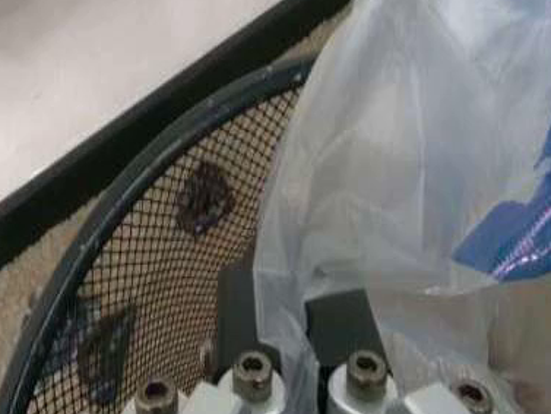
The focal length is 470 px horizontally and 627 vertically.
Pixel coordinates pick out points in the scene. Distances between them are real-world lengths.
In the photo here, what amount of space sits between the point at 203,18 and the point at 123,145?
0.381 feet

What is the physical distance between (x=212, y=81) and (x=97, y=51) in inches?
5.12

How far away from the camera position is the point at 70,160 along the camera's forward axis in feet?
1.365

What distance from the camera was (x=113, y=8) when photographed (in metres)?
0.371

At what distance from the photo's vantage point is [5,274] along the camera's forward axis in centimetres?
42.2

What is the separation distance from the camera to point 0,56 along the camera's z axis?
0.328 m

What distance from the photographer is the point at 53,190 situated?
418 mm

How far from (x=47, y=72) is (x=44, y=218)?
116 millimetres

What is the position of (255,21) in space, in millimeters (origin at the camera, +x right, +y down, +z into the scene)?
(-21, -139, 486)

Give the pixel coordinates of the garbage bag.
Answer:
[461, 160]

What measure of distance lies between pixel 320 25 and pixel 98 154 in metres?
0.271

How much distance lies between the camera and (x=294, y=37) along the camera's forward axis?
53.3 centimetres

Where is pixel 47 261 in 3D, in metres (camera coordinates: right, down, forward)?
(-0.213, 0.038, 0.427)

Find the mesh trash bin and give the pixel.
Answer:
(139, 322)

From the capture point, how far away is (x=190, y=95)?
0.472 m

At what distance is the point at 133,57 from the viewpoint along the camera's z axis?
1.349 ft
